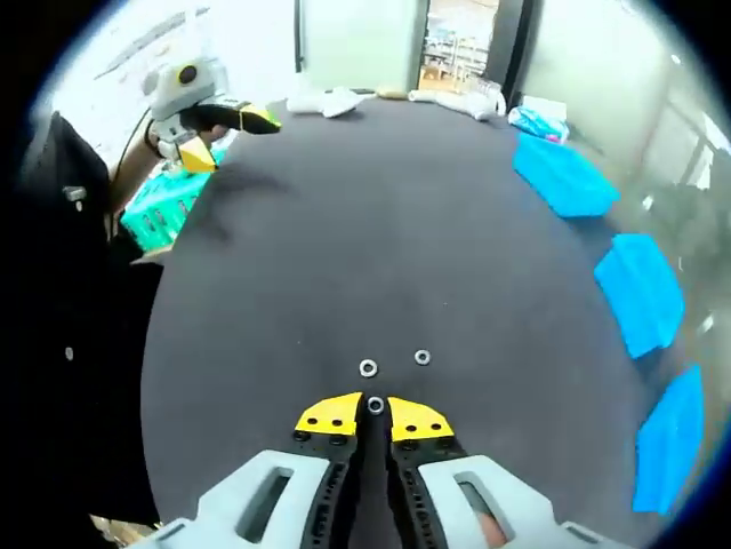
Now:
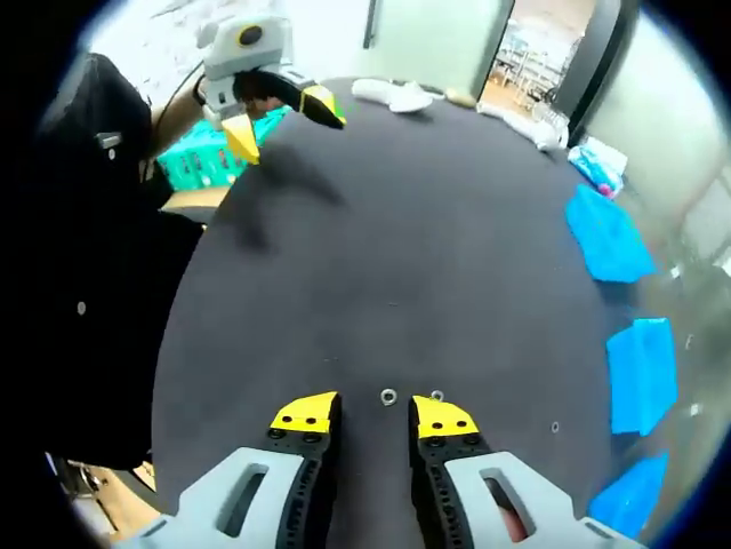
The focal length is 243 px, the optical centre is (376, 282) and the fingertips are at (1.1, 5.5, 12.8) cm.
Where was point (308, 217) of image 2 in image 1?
[265, 215]
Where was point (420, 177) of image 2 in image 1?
[363, 163]
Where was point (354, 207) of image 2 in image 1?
[307, 199]
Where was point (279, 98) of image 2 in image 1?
[221, 125]
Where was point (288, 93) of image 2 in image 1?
[228, 117]
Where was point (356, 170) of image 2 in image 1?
[302, 169]
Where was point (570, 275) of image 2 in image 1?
[535, 217]
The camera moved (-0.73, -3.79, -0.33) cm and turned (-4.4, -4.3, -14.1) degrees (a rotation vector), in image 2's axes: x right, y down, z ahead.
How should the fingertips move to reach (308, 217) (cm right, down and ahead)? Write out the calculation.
Match in image 1: (265, 215)
Lens distortion: too large to triangulate
Estimated depth ≈ 19.2 cm
Right of the camera ≈ -5.7 cm
Down from the camera ≈ -5.4 cm
From the fingertips = (right, down, depth) - fingertips = (-5.7, -5.4, 19.2) - (1.1, 5.5, 12.8) = (-6.8, -10.9, 6.4) cm
Is that point where the fingertips would close? no
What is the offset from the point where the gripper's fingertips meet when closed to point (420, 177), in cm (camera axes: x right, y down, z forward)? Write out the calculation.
Match in image 1: (363, 163)
Lens distortion: too large to triangulate
Estimated depth ≈ 23.4 cm
Right of the camera ≈ 4.6 cm
Down from the camera ≈ -11.0 cm
From the fingertips = (right, down, depth) - fingertips = (4.6, -11.0, 23.4) - (1.1, 5.5, 12.8) = (3.5, -16.5, 10.6) cm
Is that point where the fingertips would close? no
